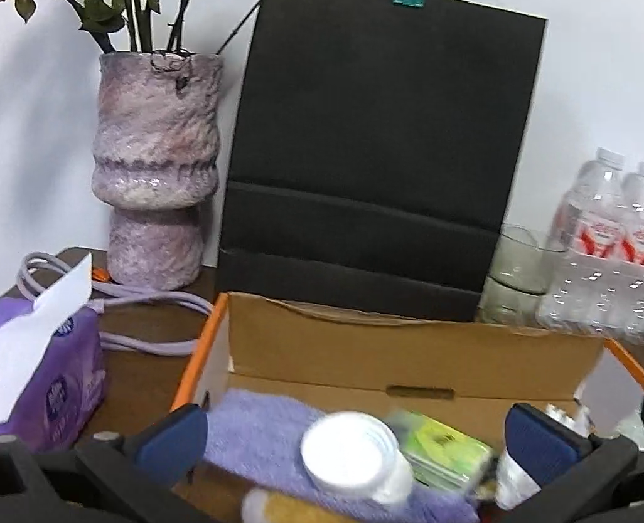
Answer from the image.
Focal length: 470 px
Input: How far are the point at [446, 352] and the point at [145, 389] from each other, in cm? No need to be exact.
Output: 24cm
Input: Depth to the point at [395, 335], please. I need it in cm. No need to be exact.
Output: 35cm
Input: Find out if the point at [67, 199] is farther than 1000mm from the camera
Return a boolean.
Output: false
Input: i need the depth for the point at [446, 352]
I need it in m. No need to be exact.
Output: 0.36m
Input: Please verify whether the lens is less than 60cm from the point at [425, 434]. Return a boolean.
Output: true
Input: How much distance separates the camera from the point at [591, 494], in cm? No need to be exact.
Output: 6cm
